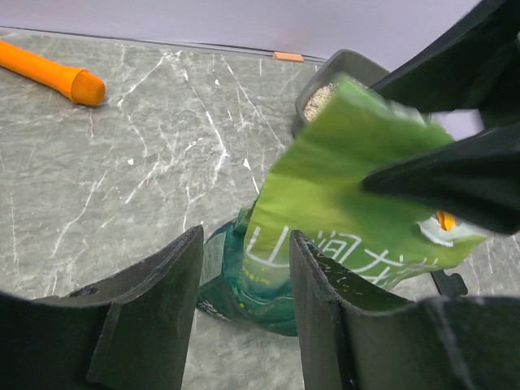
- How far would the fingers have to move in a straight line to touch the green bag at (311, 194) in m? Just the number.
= 0.075
